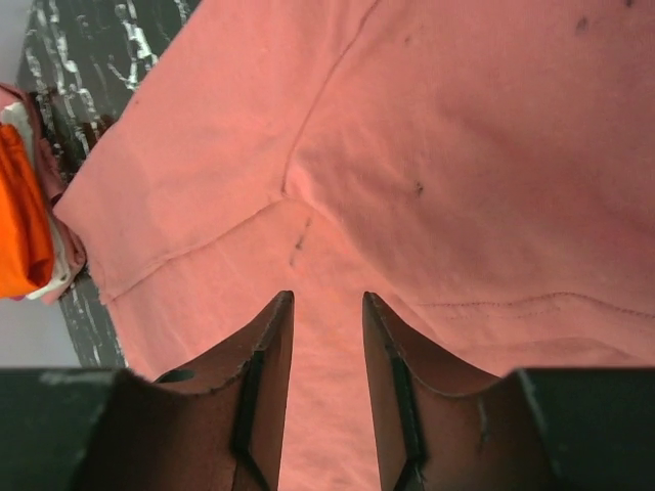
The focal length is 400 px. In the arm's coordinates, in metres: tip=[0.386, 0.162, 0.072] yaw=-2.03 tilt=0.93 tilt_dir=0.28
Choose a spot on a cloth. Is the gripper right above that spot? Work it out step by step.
Cloth: at (442, 155)
Going straight down, the gripper lands at: (408, 269)
Offset right in the picture ≈ 0.016 m
Offset up in the picture ≈ 0.053 m
Picture right, in the arm's axes = (cos(yaw), sin(yaw)) = (cos(-2.03), sin(-2.03)) = (-0.443, -0.896)
Picture up, in the arm's axes = (-sin(yaw), cos(yaw)) = (0.896, -0.443)
Move = offset right * picture right + offset up * picture up = 0.016 * (-0.443, -0.896) + 0.053 * (0.896, -0.443) = (0.040, -0.038) m
Target = tip + move = (0.386, 0.162) + (0.040, -0.038) = (0.426, 0.124) m
Length of the move = sqrt(0.040^2 + (-0.038)^2) = 0.055 m
Lined up (within 0.02 m)? 0.055 >= 0.02, so no
